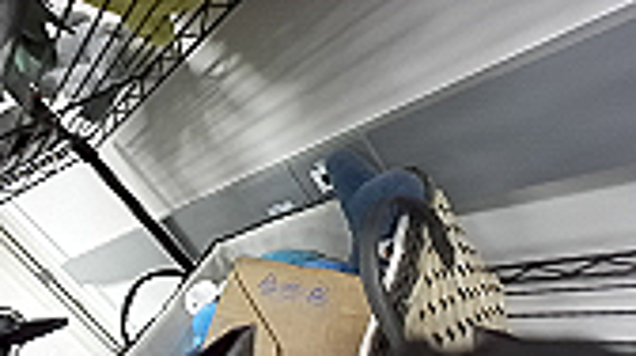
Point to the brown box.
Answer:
(285, 297)

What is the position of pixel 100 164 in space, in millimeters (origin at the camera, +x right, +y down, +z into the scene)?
(-425, -33, 672)

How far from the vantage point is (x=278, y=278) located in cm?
28.7

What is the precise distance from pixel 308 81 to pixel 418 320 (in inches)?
12.00

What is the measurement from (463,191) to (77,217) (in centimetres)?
114.3

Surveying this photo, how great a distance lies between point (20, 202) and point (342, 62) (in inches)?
57.32

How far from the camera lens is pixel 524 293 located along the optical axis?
0.440 m

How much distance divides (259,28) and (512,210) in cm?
37.8

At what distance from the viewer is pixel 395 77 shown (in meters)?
0.361

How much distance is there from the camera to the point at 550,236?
1.270ft

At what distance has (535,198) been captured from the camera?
36.9 centimetres

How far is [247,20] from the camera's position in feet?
1.351

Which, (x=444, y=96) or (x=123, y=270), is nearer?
(x=444, y=96)

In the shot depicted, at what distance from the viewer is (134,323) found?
4.774ft

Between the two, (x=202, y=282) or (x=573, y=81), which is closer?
(x=573, y=81)

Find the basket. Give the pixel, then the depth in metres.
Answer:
[444,285], 0.264 metres

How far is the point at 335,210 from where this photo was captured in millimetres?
409

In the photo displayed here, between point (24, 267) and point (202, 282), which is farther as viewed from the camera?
point (24, 267)

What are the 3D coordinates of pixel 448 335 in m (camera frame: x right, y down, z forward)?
(0.103, 0.114, 0.243)
